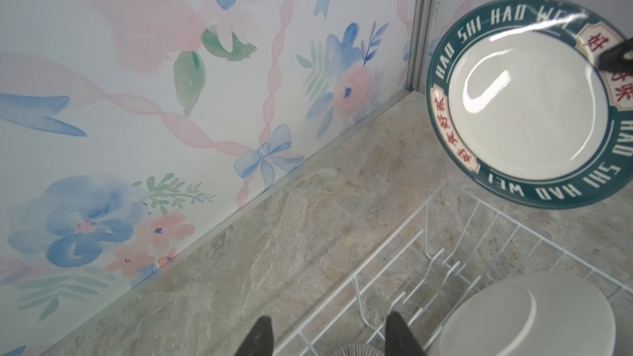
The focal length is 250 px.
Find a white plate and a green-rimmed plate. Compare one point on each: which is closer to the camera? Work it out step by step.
White plate: at (523, 346), depth ≈ 21.4 cm
Green-rimmed plate: at (545, 126), depth ≈ 25.0 cm
Comparison: 21.4 < 25.0
Closer: white plate
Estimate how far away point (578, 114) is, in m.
0.250
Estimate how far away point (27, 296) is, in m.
0.370
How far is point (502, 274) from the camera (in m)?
0.393
